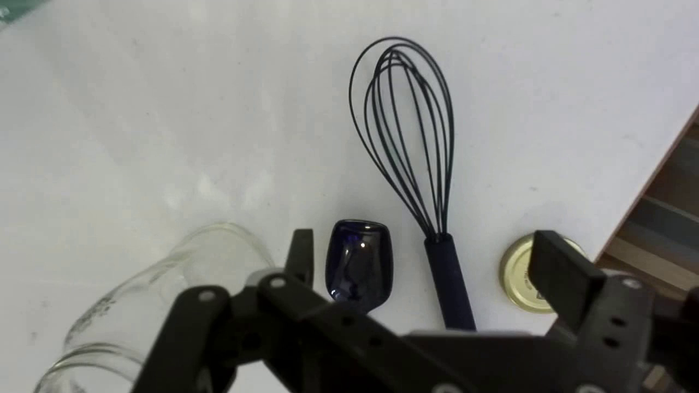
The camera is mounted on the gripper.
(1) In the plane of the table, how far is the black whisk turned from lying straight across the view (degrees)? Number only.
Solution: 71
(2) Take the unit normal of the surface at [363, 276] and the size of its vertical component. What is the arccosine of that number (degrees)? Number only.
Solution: 9
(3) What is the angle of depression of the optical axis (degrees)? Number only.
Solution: 78
